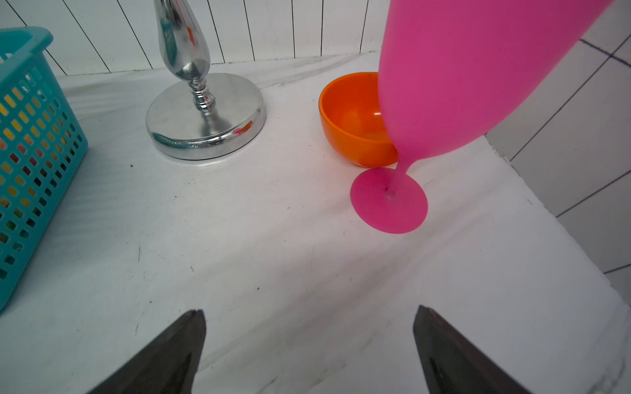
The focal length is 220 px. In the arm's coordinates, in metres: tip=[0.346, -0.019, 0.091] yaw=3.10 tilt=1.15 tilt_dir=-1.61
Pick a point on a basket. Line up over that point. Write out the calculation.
Basket: pixel (53, 156)
Spot straight below the gripper: (309, 349)
Error right in the image ≈ -0.250 m
Error up in the image ≈ 0.142 m
Image right, in the arm's axes = (cos(yaw), sin(yaw)) = (cos(3.10), sin(3.10)) = (-0.999, 0.042)
Image up, in the arm's axes = (-sin(yaw), cos(yaw)) = (-0.042, -0.999)
Move = error right · image right + error up · image up = -0.250 · (-0.999, 0.042) + 0.142 · (-0.042, -0.999) = (0.244, -0.152) m
New position = tip + move = (0.346, -0.019) + (0.244, -0.152) = (0.590, -0.171) m
Distance to move = √(0.244² + (-0.152)²) = 0.287 m
Lined up before moving (within 0.02 m)? 0.287 ≥ 0.02, so no
